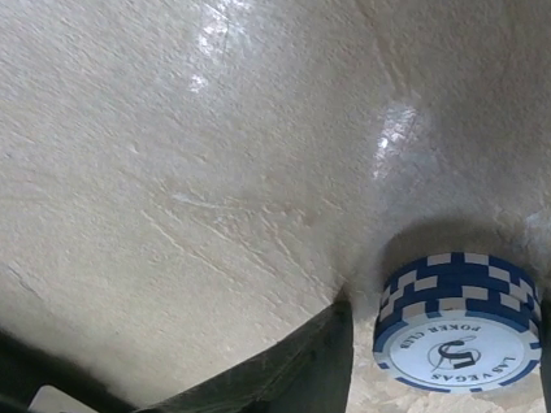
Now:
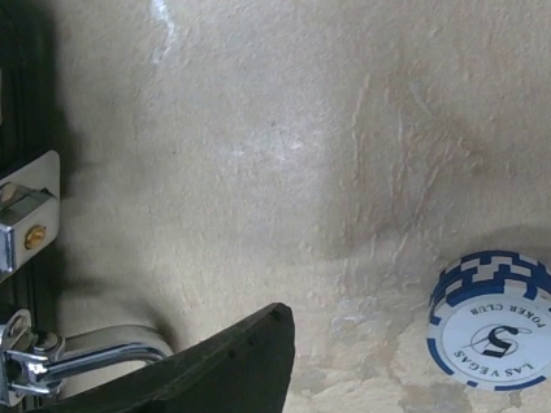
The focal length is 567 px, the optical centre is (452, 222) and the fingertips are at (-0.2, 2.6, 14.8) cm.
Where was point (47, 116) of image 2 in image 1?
[33, 356]
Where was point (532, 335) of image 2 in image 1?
[479, 338]
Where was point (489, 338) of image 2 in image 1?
[444, 356]
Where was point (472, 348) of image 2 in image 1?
[441, 368]
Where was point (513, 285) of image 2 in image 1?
[412, 311]
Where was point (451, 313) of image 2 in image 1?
[388, 356]
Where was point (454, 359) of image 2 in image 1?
[436, 381]
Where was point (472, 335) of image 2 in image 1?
[428, 361]
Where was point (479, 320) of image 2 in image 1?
[417, 349]
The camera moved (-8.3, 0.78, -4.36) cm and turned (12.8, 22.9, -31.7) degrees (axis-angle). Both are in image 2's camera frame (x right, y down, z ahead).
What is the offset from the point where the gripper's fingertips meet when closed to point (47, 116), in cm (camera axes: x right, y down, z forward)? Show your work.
Match in image 1: (33, 356)
Lens distortion: small
Corrected for the turn = (33, 356) rotated by (-12.8, -22.9, 31.7) degrees = (-597, 117)
Disparity in x = -597 − 47 = -644 px
Pixels from centre = -597 − 452 = -1049 px
Depth = (focal length × move right − pixels from centre × move ahead) ÷ disparity = (567 × (-8.3) − (-1049) × (-4.36)) ÷ (-644) = (-4706.1 − 4573.64) ÷ (-644) = -9279.74 ÷ (-644) = 14.4 cm
Right of the camera = (x − centre x) × depth ÷ focal length = (47 − 452) × 14.4 ÷ 567 = -10.3 cm
Down from the camera = (y − centre y) × depth ÷ focal length = (116 − 222) × 14.4 ÷ 567 = -2.7 cm
Offset = (right, down, depth) − fingertips = (-10.3, -2.7, 14.4) − (-0.2, 2.6, 14.8) = (-10.1, -5.3, -0.4) cm
Would the fingertips close on that exact spot? no
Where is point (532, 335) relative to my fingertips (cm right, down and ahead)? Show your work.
Match in image 1: (479, 338)
Lens distortion: small
Corrected for the turn = (479, 338) rotated by (-12.8, -22.9, 31.7) degrees = (130, 418)
Disparity in x = 130 − 532 = -402 px
Pixels from centre = 130 − 452 = -322 px
Depth = (focal length × move right − pixels from centre × move ahead) ÷ disparity = (567 × (-8.3) − (-322) × (-4.36)) ÷ (-402) = (-4706.1 − 1403.92) ÷ (-402) = -6110.02 ÷ (-402) = 15.2 cm
Right of the camera = (x − centre x) × depth ÷ focal length = (532 − 452) × 15.2 ÷ 567 = 2.1 cm
Down from the camera = (y − centre y) × depth ÷ focal length = (335 − 222) × 15.2 ÷ 567 = 3.0 cm
Offset = (right, down, depth) − fingertips = (2.1, 3.0, 15.2) − (-0.2, 2.6, 14.8) = (2.3, 0.4, 0.4) cm
Would the fingertips close on that exact spot? maybe
